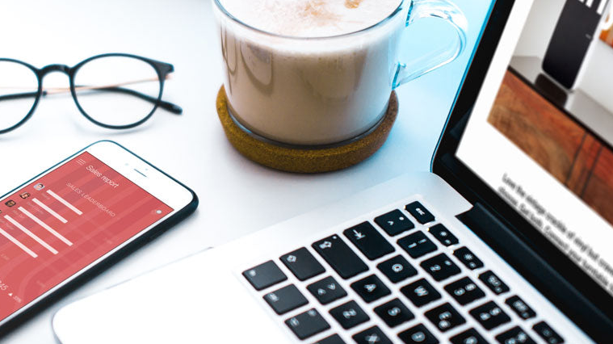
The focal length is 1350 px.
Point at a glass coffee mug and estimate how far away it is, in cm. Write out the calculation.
Pixel: (317, 38)
Opposite edges: (220, 42), (463, 32)
Apparent size = sqrt((463 - 220)^2 + (42 - 32)^2) = 243 px
True size ≈ 12.7 cm
Depth = focal length * true size / apparent size = 1350 * 12.7 / 243 = 70.6 cm
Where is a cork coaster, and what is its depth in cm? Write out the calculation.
Pixel: (304, 154)
Opposite edges: (228, 140), (379, 146)
Apparent size = sqrt((379 - 228)^2 + (146 - 140)^2) = 151 px
True size ≈ 8.1 cm
Depth = focal length * true size / apparent size = 1350 * 8.1 / 151 = 72.4 cm
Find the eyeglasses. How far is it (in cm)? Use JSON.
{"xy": [88, 88], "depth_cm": 79.5}
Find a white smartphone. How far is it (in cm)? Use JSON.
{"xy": [31, 245], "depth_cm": 69.4}
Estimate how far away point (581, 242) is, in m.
0.63
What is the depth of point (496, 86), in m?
0.66
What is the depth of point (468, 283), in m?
0.64
